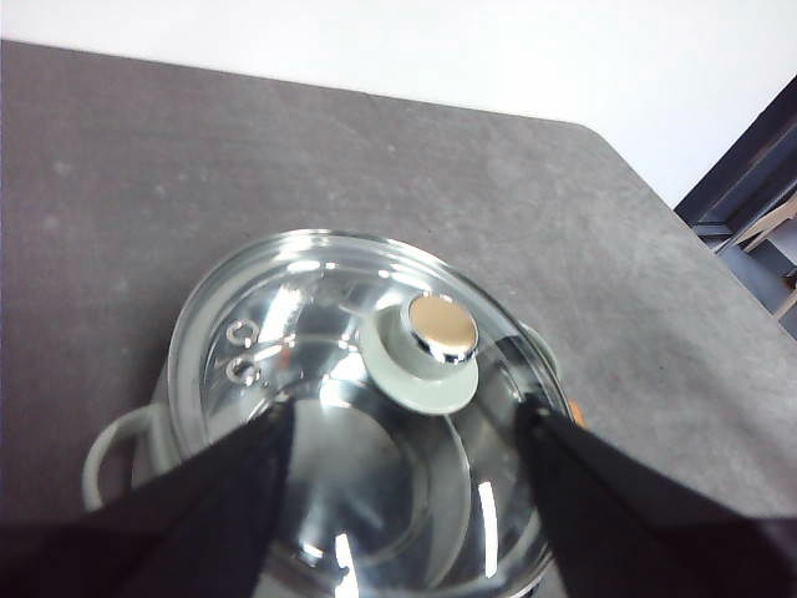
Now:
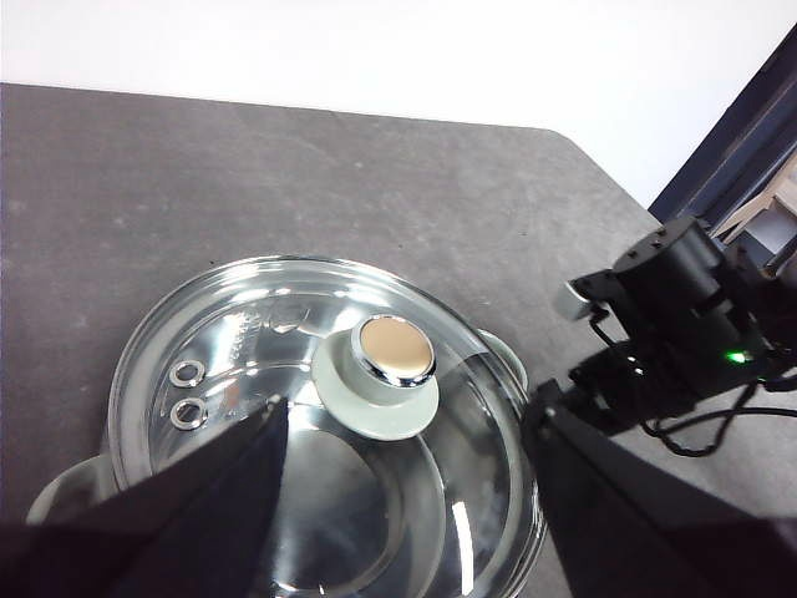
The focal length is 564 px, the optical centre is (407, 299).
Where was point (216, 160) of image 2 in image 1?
[253, 135]
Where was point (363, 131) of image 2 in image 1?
[396, 115]
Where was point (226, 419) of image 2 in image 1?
[267, 385]
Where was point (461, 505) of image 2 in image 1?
[487, 485]
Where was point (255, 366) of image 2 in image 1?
[298, 338]
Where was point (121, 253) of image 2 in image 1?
[161, 221]
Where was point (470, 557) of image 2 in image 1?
[494, 537]
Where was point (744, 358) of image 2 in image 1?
moved
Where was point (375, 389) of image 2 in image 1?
[420, 363]
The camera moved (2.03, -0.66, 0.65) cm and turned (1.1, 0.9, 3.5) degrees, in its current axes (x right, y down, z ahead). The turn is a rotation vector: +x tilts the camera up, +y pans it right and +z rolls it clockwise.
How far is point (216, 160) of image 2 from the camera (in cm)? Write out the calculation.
Match in image 1: (253, 135)
Lens distortion: small
With the camera's turn undone = (253, 135) rotated by (-1.1, -0.9, -3.5) degrees = (235, 156)
Disparity in x = 235 - 216 = 19 px
Pixels from centre = 235 - 407 = -172 px
Depth = (focal length * move right - pixels from centre * move ahead) / disparity = (564 * 2.03 - (-172) * 0.65) / 19 = (1144.92 - (-111.8)) / 19 = 1256.72 / 19 = 66.1 cm
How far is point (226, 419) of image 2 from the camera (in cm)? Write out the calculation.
Match in image 1: (267, 385)
Lens distortion: small
With the camera's turn undone = (267, 385) rotated by (-1.1, -0.9, -3.5) degrees = (263, 405)
Disparity in x = 263 - 226 = 37 px
Pixels from centre = 263 - 407 = -144 px
Depth = (focal length * move right - pixels from centre * move ahead) / disparity = (564 * 2.03 - (-144) * 0.65) / 37 = (1144.92 - (-93.6)) / 37 = 1238.52 / 37 = 33.5 cm
